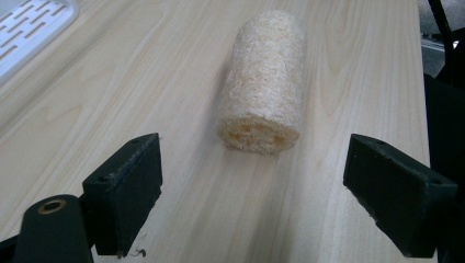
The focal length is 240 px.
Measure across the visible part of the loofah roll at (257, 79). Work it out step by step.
True span ≈ 4.4 cm
Endpoints: (227, 75), (304, 87)
Span in pixels = √((304 - 227)² + (87 - 75)²) = 78 px
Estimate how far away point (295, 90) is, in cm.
12.7
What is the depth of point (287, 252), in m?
0.126
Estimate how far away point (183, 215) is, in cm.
13.4
